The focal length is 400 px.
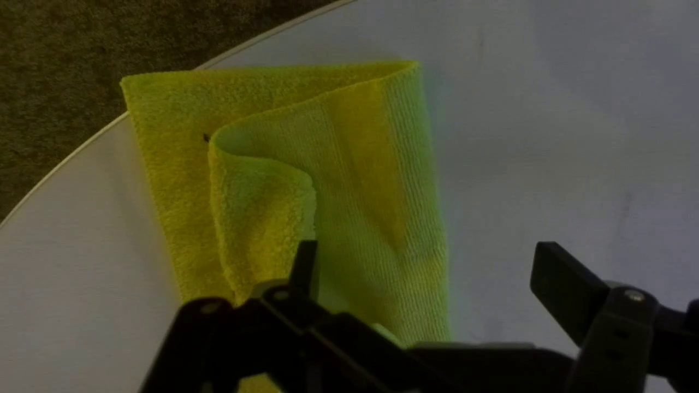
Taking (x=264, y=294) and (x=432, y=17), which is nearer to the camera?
(x=264, y=294)

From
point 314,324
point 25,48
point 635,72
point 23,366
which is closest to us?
point 314,324

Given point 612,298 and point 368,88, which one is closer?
point 612,298

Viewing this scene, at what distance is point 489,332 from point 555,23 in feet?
0.535

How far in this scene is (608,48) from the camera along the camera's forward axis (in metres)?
0.171

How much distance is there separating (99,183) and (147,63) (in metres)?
0.921

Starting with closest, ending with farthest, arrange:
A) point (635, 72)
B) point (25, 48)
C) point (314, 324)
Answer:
point (314, 324), point (635, 72), point (25, 48)

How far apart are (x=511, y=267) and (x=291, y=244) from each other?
0.384 feet

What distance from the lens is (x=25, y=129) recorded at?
114.5cm

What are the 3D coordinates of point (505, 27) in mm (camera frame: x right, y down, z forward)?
(68, -75, 175)

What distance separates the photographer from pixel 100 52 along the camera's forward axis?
40.53 inches

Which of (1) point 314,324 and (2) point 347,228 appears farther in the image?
(2) point 347,228

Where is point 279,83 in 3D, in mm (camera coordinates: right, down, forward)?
(-34, -56, 194)

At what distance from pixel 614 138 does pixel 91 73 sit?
1.222m

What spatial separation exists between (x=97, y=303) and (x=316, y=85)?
21.8cm

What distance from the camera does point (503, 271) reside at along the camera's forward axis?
0.706ft

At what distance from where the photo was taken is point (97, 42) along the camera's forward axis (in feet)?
3.351

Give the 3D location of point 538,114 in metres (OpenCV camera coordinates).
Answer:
(0.086, -0.039, 0.185)

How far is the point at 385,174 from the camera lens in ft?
0.642

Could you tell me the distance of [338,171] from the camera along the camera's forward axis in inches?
8.04

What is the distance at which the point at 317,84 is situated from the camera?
7.58 inches

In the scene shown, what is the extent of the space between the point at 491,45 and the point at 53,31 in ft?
4.077

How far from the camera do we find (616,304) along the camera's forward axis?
11.0 centimetres
